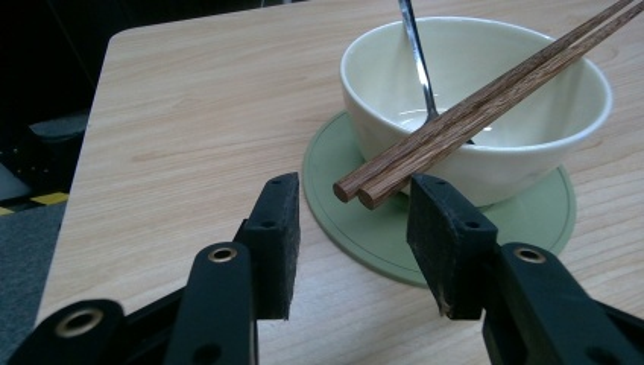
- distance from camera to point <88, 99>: 125 cm
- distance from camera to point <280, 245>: 7 cm
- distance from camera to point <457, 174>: 13 cm
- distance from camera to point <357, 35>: 34 cm
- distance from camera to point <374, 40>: 19 cm
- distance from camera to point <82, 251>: 18 cm
